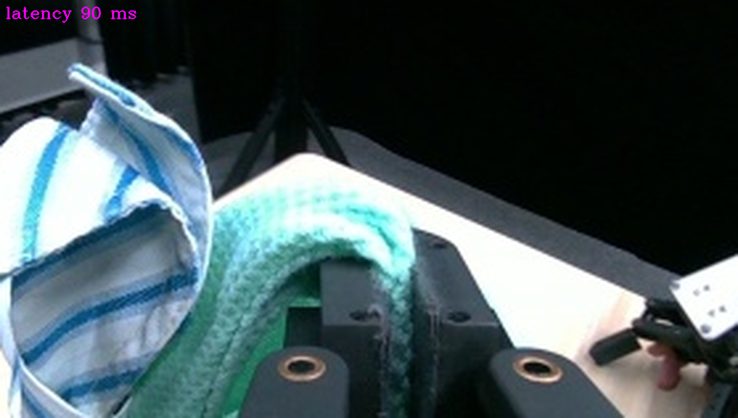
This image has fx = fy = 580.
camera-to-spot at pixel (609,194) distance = 120.2 cm
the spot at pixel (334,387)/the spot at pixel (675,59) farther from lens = the spot at pixel (675,59)
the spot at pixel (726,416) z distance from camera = 41.2 cm
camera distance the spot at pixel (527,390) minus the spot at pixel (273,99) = -165.6 cm
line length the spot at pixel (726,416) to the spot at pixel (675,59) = 79.3 cm
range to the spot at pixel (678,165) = 109.1 cm
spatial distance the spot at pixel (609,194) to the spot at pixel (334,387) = 124.1 cm
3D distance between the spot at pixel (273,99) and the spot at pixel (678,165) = 108.8 cm
